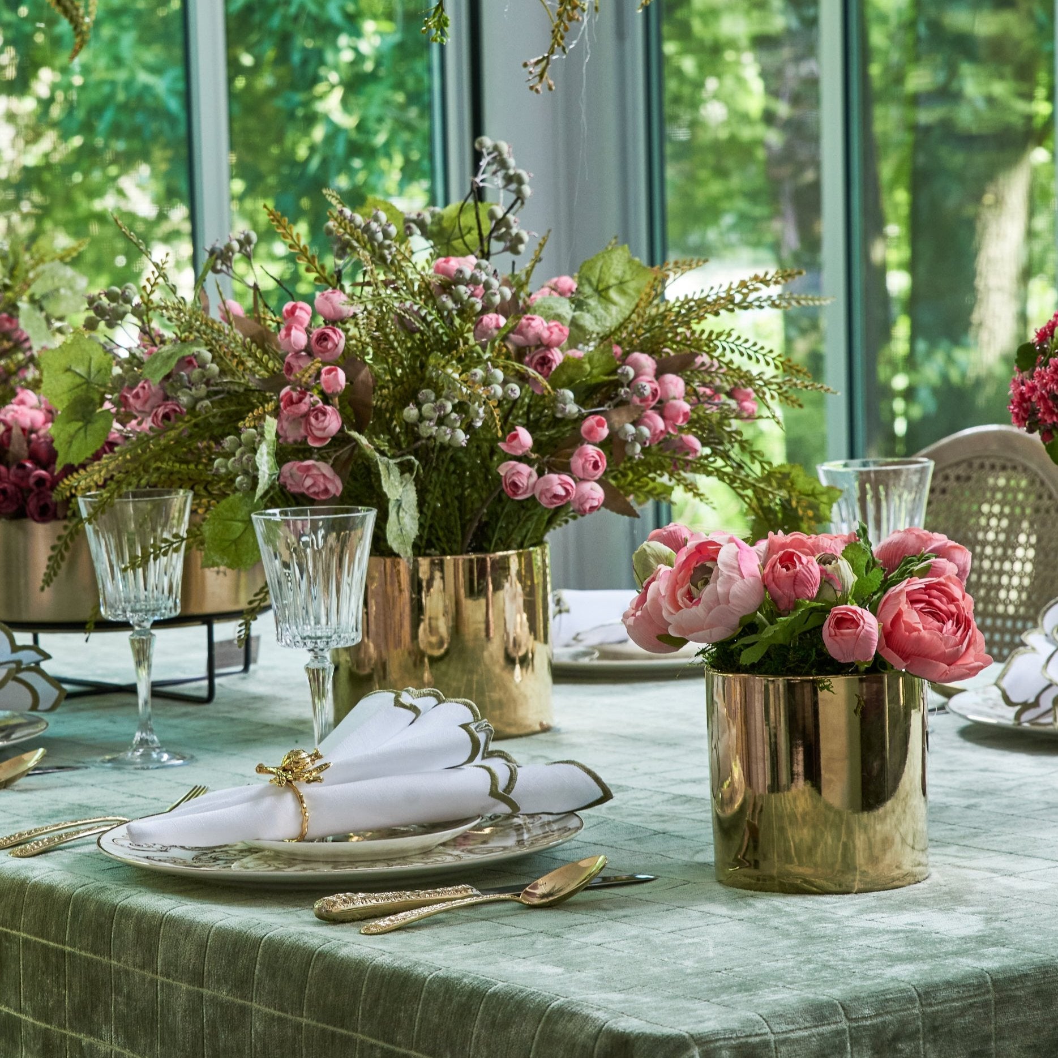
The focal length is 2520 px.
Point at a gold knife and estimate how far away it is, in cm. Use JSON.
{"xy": [429, 896], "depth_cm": 138.6}
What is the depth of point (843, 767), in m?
1.408
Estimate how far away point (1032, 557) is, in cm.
258.8
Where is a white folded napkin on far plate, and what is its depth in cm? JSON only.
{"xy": [386, 782], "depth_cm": 149.9}
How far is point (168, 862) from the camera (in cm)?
145.2
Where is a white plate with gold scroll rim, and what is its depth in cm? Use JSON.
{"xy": [338, 875], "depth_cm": 141.9}
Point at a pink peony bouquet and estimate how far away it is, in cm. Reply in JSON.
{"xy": [810, 603], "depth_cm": 139.7}
